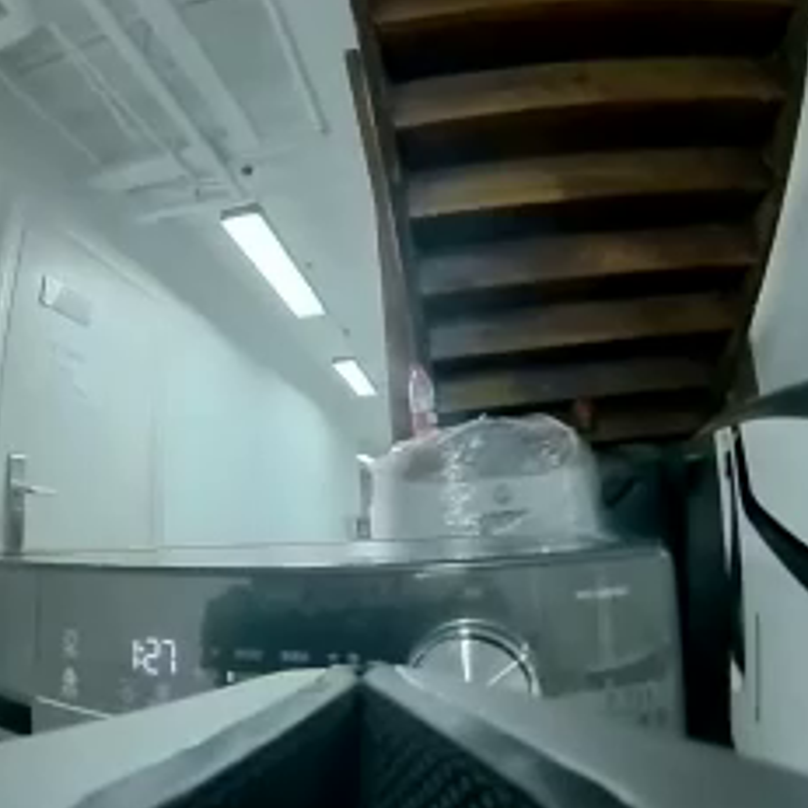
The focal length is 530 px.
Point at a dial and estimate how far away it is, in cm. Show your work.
Position in the image: (473, 652)
Endpoints: (425, 641), (531, 667)
Size in pixels = √((531 − 425)² + (667 − 641)²) = 109 px
Real size ≈ 4.9 cm
Depth = focal length × real size ÷ size in pixels = 530 × 4.9 ÷ 109 = 23.8 cm
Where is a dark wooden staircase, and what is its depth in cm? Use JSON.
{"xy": [568, 57], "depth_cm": 125.1}
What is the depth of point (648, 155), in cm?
138.2
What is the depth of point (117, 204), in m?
2.26
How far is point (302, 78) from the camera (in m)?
1.60
